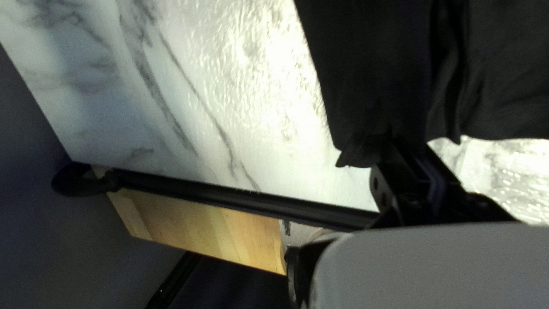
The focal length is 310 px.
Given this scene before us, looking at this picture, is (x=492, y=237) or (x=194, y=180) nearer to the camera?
(x=492, y=237)

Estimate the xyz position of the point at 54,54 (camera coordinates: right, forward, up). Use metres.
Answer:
(-0.229, 0.319, 0.111)

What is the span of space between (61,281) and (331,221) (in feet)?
1.40

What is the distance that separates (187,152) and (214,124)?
6.0cm

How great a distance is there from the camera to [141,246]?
1.976 ft

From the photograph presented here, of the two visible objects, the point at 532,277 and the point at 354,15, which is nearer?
the point at 532,277

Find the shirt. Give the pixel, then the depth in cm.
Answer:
(377, 69), 19.7 cm

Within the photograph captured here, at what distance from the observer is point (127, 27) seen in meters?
0.27

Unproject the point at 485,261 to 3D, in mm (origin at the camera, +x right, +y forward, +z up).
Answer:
(46, 68, -22)

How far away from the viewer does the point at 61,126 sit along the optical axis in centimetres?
39.1

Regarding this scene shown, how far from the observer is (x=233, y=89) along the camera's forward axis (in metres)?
0.27

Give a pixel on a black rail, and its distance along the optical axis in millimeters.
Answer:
(246, 197), 339 millimeters

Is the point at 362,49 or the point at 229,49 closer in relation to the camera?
the point at 362,49

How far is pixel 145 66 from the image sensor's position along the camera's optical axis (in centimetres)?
28.7

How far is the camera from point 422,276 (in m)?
0.07

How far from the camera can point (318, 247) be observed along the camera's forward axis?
100 mm

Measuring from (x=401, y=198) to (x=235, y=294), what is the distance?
0.64m

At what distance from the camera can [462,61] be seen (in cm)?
18.5

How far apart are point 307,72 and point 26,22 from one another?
0.942 ft
